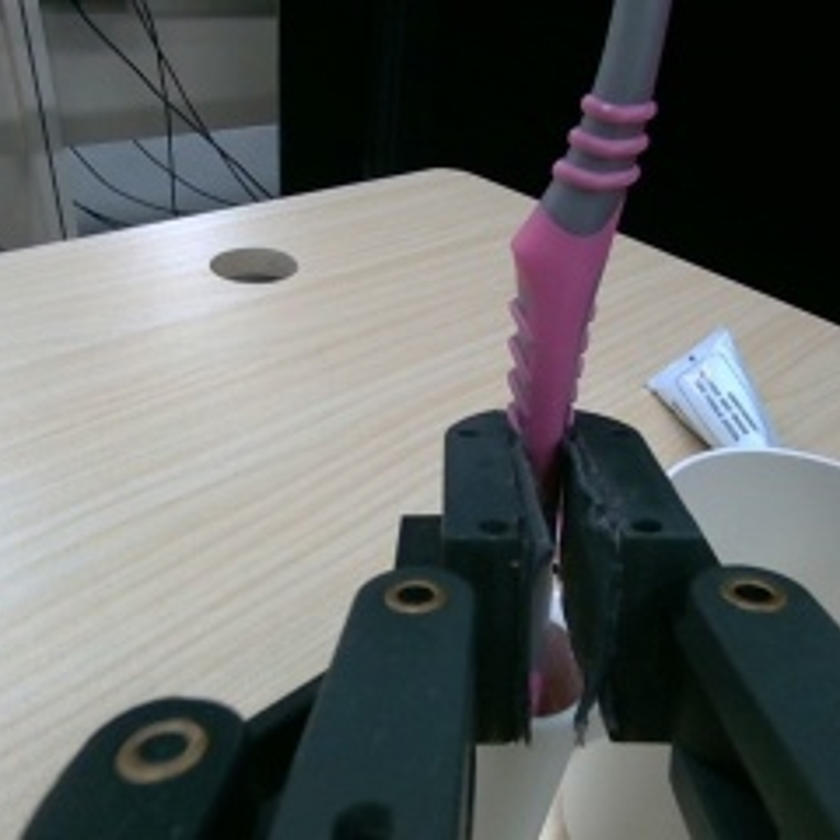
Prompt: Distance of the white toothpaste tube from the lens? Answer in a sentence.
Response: The camera is 342 mm from the white toothpaste tube.

